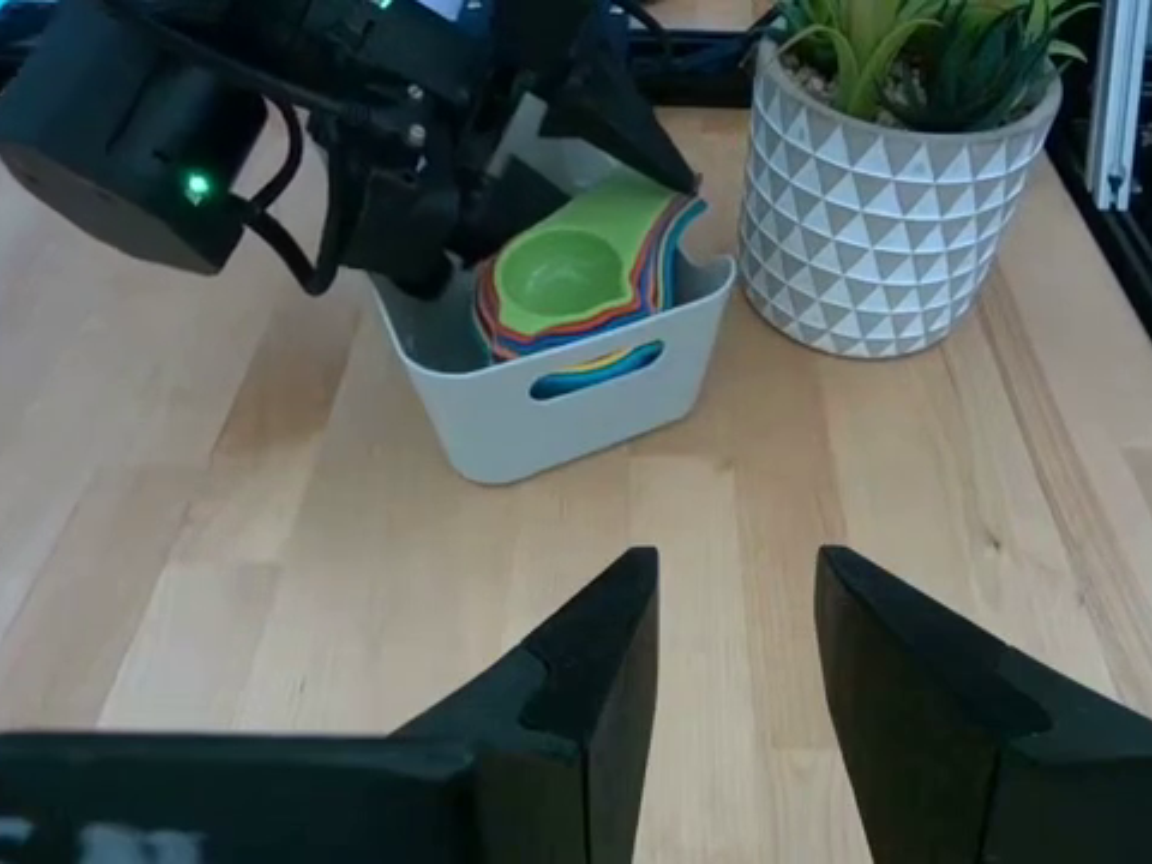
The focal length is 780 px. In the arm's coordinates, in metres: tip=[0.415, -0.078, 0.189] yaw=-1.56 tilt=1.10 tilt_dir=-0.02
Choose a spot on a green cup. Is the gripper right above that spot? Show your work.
Green cup: at (562, 270)
Where the gripper would land: below the picture
Gap right in the picture ≈ -0.046 m
Gap up in the picture ≈ 0.209 m
Picture right, in the arm's axes = (cos(yaw), sin(yaw)) = (cos(-1.56), sin(-1.56)) = (0.011, -1.000)
Picture up, in the arm's axes = (-sin(yaw), cos(yaw)) = (1.000, 0.011)
Move = gap right · picture right + gap up · picture up = -0.046 · (0.011, -1.000) + 0.209 · (1.000, 0.011) = (0.208, 0.048) m
Target = tip + move = (0.415, -0.078) + (0.208, 0.048) = (0.623, -0.030) m
Distance to move = √(0.208² + 0.048²) = 0.213 m
Lined up (within 0.02 m)? 0.213 ≥ 0.02, so no
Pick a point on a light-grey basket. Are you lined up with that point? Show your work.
Light-grey basket: at (567, 414)
Where the gripper would land: below the picture
Gap right in the picture ≈ -0.040 m
Gap up in the picture ≈ 0.160 m
Picture right, in the arm's axes = (cos(yaw), sin(yaw)) = (cos(-1.56), sin(-1.56)) = (0.011, -1.000)
Picture up, in the arm's axes = (-sin(yaw), cos(yaw)) = (1.000, 0.011)
Move = gap right · picture right + gap up · picture up = -0.040 · (0.011, -1.000) + 0.160 · (1.000, 0.011) = (0.160, 0.042) m
Target = tip + move = (0.415, -0.078) + (0.160, 0.042) = (0.575, -0.036) m
Distance to move = √(0.160² + 0.042²) = 0.165 m
Lined up (within 0.02 m)? 0.165 ≥ 0.02, so no
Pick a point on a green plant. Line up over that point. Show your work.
Green plant: at (867, 54)
Where the gripper would land: below the picture
Gap right in the picture ≈ 0.070 m
Gap up in the picture ≈ 0.253 m
Picture right, in the arm's axes = (cos(yaw), sin(yaw)) = (cos(-1.56), sin(-1.56)) = (0.011, -1.000)
Picture up, in the arm's axes = (-sin(yaw), cos(yaw)) = (1.000, 0.011)
Move = gap right · picture right + gap up · picture up = 0.070 · (0.011, -1.000) + 0.253 · (1.000, 0.011) = (0.254, -0.067) m
Target = tip + move = (0.415, -0.078) + (0.254, -0.067) = (0.669, -0.145) m
Distance to move = √(0.254² + (-0.067)²) = 0.263 m
Lined up to begin with (within 0.02 m)? 0.263 ≥ 0.02, so no
